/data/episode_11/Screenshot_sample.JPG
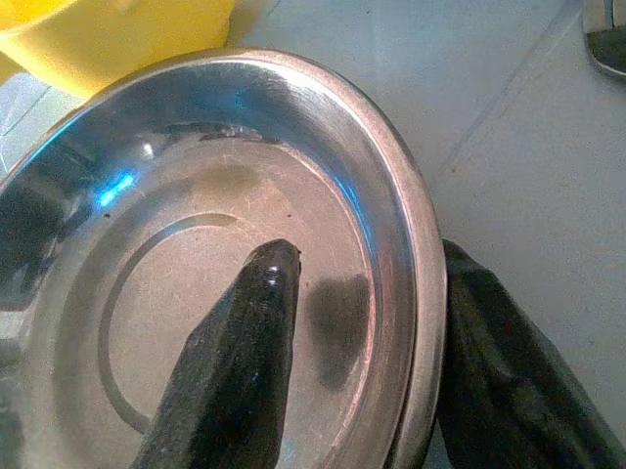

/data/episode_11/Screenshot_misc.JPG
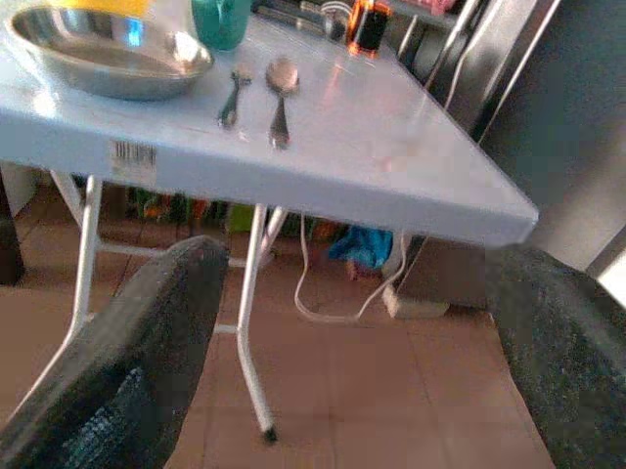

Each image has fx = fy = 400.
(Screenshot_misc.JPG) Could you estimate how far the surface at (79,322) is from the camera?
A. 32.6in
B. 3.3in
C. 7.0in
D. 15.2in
A
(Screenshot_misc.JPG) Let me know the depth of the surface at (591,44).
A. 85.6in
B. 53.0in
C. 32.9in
C
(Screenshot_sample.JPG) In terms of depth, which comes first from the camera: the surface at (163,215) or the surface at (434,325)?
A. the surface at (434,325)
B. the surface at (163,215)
A
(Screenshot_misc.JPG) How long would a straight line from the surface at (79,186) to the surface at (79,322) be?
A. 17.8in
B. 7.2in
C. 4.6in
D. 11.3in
D
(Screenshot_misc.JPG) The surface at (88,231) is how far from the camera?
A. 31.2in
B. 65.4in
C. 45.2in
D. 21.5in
A
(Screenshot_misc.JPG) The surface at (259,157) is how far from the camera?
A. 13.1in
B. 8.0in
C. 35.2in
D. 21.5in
A
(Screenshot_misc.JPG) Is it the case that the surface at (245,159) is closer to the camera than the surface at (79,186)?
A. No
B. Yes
B
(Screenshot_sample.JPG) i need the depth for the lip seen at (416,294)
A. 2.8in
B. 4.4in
A
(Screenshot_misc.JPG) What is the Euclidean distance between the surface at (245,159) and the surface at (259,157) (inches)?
0.5in.
